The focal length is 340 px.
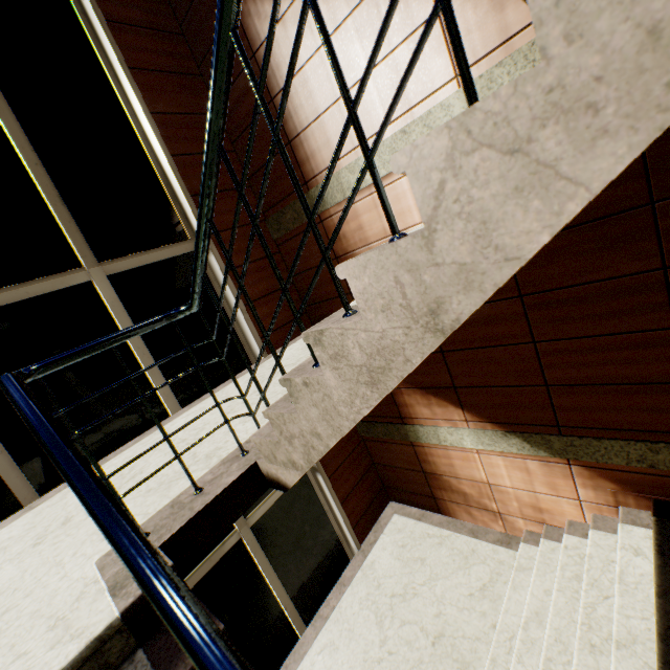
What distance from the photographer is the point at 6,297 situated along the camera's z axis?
304cm

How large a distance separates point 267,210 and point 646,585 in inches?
225

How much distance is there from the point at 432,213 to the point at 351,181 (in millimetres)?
3410

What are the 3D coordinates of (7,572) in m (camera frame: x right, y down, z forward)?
(-1.87, 1.35, 1.91)

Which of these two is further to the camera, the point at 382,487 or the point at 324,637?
the point at 382,487

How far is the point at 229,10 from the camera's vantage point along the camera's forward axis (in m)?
0.92

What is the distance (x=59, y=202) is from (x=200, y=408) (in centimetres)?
251

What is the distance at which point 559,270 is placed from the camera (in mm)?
2957

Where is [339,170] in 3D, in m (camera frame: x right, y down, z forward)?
(0.05, -1.89, 3.83)

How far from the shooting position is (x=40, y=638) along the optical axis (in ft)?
4.33

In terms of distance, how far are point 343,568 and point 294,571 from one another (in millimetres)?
1032

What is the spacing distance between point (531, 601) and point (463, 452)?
1610 millimetres

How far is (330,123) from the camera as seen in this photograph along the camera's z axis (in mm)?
3688

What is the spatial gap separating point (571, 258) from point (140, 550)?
3437 mm

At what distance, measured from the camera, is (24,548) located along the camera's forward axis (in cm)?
212

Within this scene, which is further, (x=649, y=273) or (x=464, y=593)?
(x=464, y=593)

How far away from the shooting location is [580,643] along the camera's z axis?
2803 millimetres

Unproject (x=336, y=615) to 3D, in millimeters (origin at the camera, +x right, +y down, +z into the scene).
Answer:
(21, 3811, 4559)

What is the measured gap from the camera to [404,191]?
11.5 feet

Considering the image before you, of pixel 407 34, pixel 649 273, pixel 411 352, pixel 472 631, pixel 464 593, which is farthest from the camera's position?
pixel 464 593

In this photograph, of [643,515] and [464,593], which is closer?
[643,515]

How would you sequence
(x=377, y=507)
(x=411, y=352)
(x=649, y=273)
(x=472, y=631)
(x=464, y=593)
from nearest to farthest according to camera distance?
1. (x=411, y=352)
2. (x=649, y=273)
3. (x=472, y=631)
4. (x=464, y=593)
5. (x=377, y=507)

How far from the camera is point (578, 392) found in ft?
10.8
